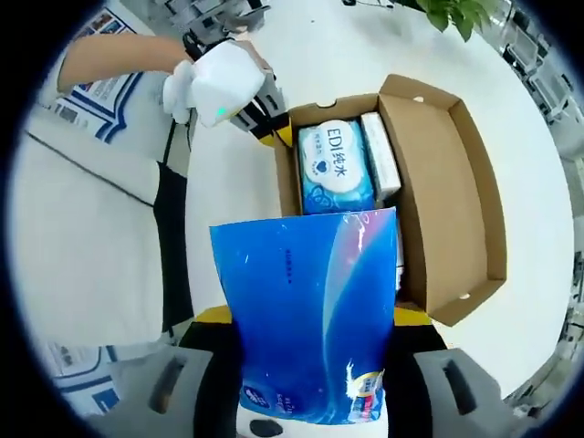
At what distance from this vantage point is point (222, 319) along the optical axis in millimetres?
83

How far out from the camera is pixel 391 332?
0.250 feet

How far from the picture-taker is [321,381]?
0.070 metres

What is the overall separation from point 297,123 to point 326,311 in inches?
10.38

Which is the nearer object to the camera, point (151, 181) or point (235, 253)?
point (235, 253)

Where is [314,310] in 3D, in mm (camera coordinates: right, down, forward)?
(3, 37, 75)

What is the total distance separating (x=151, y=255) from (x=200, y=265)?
0.349 feet

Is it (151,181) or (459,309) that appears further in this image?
(151,181)

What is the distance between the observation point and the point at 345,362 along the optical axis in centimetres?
7.2

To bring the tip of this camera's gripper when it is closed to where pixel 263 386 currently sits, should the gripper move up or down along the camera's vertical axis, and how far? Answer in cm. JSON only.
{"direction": "down", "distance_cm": 2.8}

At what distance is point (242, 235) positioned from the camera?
81 mm

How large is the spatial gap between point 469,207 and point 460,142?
0.109 meters

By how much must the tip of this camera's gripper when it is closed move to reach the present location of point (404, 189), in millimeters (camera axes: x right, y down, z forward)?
(108, -96, 81)

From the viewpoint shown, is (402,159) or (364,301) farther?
(402,159)

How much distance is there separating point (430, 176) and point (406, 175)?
35 millimetres

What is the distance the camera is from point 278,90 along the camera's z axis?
0.188 meters

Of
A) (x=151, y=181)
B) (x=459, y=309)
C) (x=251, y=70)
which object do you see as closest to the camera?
(x=251, y=70)

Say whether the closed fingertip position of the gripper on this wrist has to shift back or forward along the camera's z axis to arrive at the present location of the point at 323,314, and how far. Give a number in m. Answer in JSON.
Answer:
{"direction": "back", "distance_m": 0.053}

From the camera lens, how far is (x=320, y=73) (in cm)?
33.6

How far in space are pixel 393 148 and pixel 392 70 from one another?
282 millimetres

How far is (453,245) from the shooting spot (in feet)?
0.612

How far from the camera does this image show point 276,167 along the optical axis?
0.229 m

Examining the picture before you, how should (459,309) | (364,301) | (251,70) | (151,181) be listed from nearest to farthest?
(364,301) → (251,70) → (459,309) → (151,181)

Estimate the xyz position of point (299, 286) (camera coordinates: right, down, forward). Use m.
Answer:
(-0.003, 0.026, 0.076)

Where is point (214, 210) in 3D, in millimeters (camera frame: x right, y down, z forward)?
(-177, -25, 344)

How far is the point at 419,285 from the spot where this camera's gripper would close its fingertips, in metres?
0.137

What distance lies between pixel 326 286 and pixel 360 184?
18.5cm
